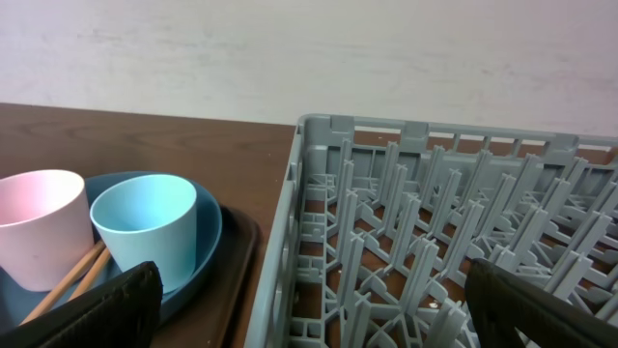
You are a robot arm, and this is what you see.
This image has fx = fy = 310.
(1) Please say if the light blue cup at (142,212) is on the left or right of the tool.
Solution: Left
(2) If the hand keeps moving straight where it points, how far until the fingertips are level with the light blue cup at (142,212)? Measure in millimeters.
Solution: 166 mm
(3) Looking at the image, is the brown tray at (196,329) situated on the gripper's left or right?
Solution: Left
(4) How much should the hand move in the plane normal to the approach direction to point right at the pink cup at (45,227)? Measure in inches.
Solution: Left 7.5 in / down 2.4 in
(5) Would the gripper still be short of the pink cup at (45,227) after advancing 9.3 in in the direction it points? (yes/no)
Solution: No
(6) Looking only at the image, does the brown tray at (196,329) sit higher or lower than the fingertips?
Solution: Lower
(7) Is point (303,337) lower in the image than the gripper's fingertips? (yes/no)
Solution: Yes
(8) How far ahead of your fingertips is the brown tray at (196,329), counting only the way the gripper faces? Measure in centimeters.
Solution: 10.0 cm
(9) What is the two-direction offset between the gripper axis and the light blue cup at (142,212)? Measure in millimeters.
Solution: Left 147 mm / down 76 mm
